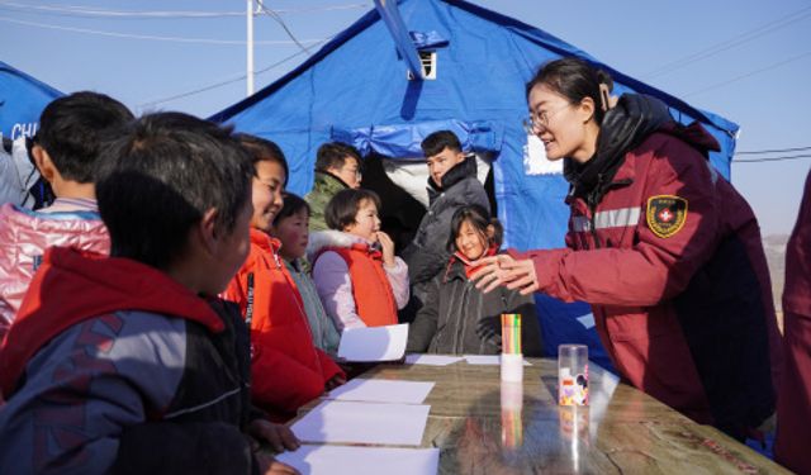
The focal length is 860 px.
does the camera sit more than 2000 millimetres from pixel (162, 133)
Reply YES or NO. NO
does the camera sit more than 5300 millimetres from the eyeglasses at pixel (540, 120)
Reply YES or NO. NO
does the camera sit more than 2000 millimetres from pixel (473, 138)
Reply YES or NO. YES
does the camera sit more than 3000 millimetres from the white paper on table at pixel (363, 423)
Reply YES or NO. NO
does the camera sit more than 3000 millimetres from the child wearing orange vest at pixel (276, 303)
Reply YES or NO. NO
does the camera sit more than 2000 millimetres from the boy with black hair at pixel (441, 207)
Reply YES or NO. YES
